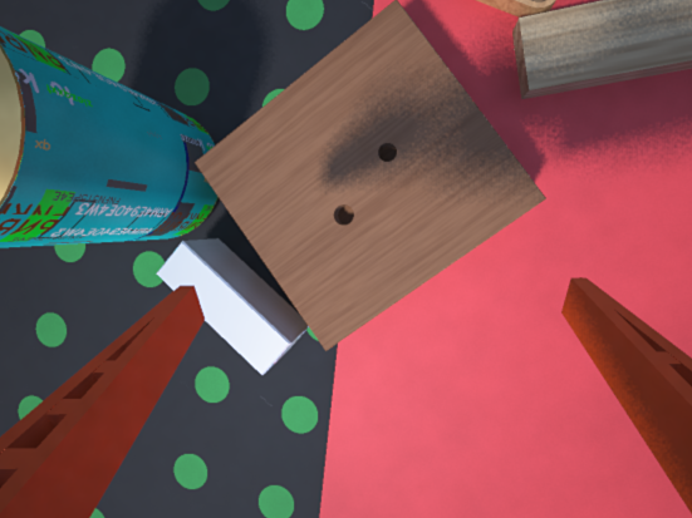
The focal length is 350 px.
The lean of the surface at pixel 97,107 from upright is 0 degrees.
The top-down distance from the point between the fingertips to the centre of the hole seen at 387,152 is 5.2 centimeters.
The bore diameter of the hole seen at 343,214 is 0.9 centimeters.
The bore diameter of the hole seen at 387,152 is 0.8 centimeters.
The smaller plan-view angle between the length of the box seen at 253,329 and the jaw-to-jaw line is 43 degrees.
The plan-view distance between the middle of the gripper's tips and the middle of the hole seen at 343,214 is 3.4 centimeters.
